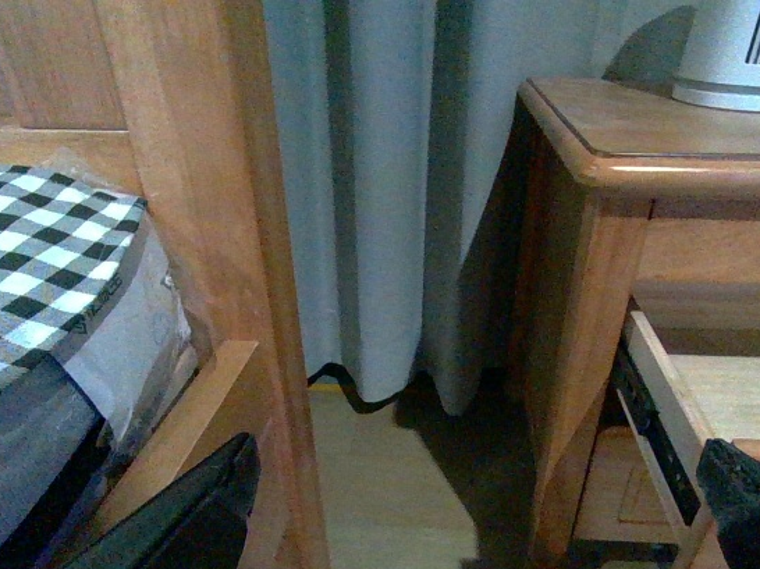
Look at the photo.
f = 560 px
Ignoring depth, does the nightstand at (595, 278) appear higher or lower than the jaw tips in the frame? Higher
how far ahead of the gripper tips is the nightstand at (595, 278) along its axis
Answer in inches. 11.8 in
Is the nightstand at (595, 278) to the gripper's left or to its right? Right
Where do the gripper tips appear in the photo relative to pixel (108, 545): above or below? Above
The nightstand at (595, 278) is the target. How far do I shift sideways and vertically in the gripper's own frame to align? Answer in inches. Right by 4.5 in, down by 3.7 in
